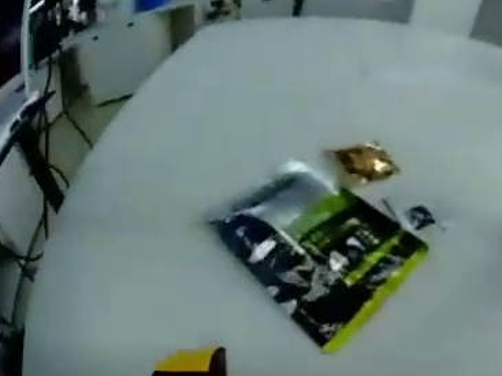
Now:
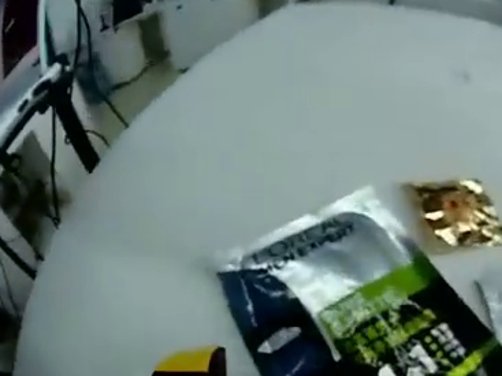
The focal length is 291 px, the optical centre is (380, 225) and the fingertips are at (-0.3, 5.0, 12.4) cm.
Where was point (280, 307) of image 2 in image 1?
[258, 231]
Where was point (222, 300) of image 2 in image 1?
[214, 236]
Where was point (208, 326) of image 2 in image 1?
[207, 256]
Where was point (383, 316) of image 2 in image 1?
[326, 224]
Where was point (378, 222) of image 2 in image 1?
[312, 174]
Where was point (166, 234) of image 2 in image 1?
[155, 208]
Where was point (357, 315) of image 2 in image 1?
[309, 226]
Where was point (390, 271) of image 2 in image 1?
[325, 200]
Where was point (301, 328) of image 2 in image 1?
[275, 241]
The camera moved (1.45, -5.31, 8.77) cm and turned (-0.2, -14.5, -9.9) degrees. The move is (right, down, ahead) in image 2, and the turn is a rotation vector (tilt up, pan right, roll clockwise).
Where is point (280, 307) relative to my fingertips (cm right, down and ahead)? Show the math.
Same point in image 1: (258, 231)
Lens distortion: too large to triangulate
Depth ≈ 14.8 cm
Right of the camera ≈ -5.5 cm
Down from the camera ≈ 4.5 cm
From the fingertips = (right, down, depth) - fingertips = (-5.5, 4.5, 14.8) - (-0.3, 5.0, 12.4) = (-5.2, -0.5, 2.4) cm
Between the fingers? no
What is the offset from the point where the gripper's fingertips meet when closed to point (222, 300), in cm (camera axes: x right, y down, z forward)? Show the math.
Same point in image 1: (214, 236)
Lens distortion: too large to triangulate
Depth ≈ 14.7 cm
Right of the camera ≈ -9.2 cm
Down from the camera ≈ 4.3 cm
From the fingertips = (right, down, depth) - fingertips = (-9.2, 4.3, 14.7) - (-0.3, 5.0, 12.4) = (-8.9, -0.7, 2.3) cm
Between the fingers? no
